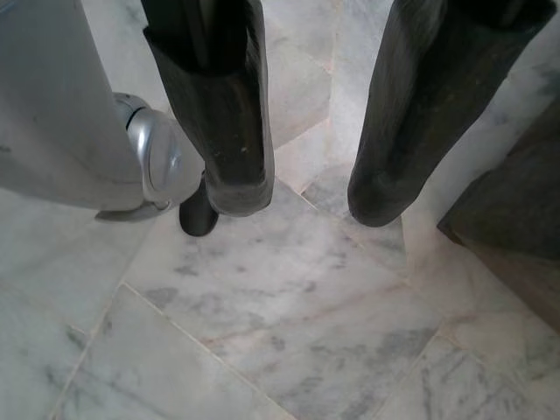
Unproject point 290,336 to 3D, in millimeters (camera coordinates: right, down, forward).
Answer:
(14, 219, 612)

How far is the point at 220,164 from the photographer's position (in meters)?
0.069

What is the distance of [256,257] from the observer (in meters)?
0.615

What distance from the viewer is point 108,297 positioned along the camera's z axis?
59.2cm

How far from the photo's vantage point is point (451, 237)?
630mm

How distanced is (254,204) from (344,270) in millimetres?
556

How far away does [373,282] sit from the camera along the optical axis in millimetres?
628

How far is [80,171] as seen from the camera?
19.4 centimetres

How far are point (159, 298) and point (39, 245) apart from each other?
0.735ft

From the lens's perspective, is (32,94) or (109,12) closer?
(32,94)

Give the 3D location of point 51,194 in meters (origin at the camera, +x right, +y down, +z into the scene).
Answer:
(-0.131, -0.011, 0.193)

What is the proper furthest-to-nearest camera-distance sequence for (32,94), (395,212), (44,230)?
(44,230) → (32,94) → (395,212)

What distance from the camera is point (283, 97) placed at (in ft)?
2.061

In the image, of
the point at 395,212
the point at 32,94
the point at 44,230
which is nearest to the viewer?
the point at 395,212

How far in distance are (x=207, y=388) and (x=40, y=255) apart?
36.9 cm

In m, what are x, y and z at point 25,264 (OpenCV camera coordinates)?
(-0.440, 0.088, 0.583)

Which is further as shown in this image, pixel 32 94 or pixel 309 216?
pixel 309 216

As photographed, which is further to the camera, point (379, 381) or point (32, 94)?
point (379, 381)

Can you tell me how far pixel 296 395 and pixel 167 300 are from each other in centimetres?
28.2

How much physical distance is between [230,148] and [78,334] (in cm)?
66.2

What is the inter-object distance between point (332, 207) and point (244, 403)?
0.379m

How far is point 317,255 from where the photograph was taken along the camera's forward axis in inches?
24.51

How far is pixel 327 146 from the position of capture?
63.2cm
